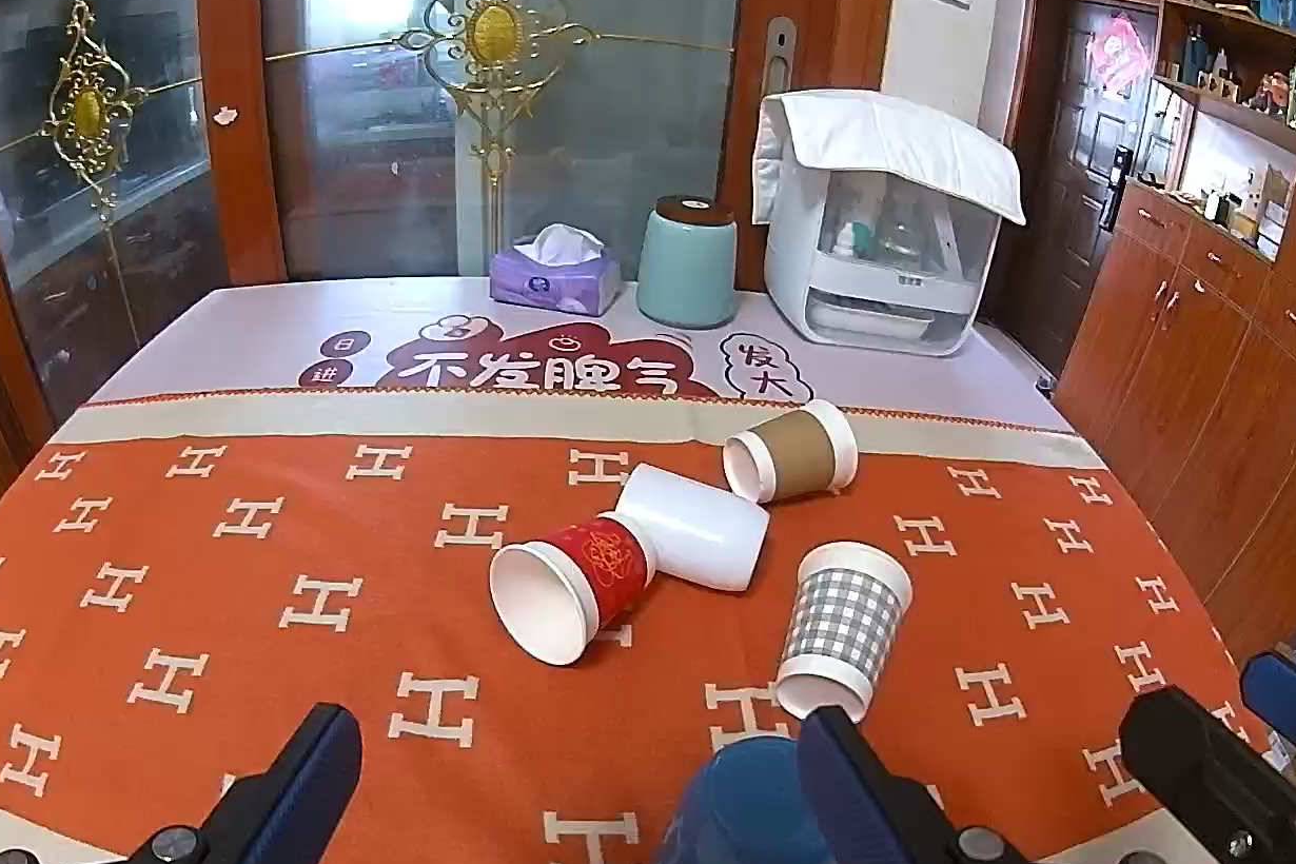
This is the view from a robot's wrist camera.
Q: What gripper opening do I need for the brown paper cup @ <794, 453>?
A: 6.3 cm
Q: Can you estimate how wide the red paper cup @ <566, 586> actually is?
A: 6.1 cm
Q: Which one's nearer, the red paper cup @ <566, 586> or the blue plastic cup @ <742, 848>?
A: the blue plastic cup
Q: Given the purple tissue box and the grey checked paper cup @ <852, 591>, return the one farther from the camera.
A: the purple tissue box
